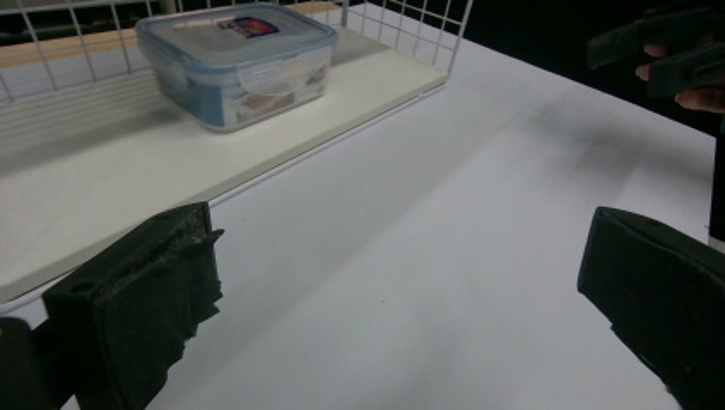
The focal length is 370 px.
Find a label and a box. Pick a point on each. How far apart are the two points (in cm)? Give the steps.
Label: at (250, 28), depth ≈ 26.4 cm
Box: at (238, 57), depth ≈ 23.0 cm
Gap across the image ≈ 3.5 cm
Depth gap = 26.4 - 23.0 = 3.4 cm
Straight-line distance = sqrt(gap across the image^2 + depth gap^2) = sqrt(3.5^2 + 3.4^2) = 4.9 cm
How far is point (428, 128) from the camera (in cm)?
32.9
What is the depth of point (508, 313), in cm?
19.6
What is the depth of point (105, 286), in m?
0.058
